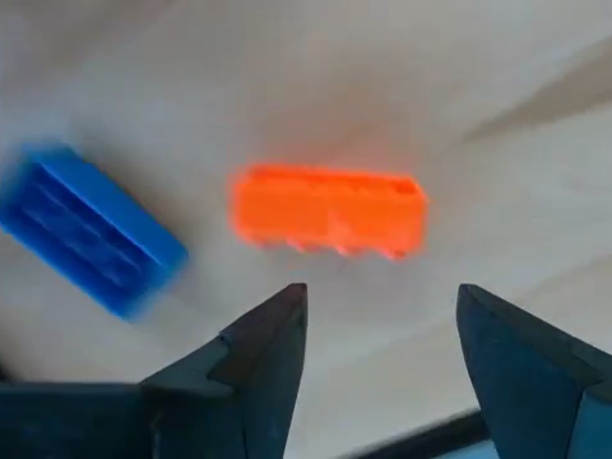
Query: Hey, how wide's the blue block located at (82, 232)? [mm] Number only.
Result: 38
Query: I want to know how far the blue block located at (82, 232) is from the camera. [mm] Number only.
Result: 153
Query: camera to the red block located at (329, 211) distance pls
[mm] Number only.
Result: 133
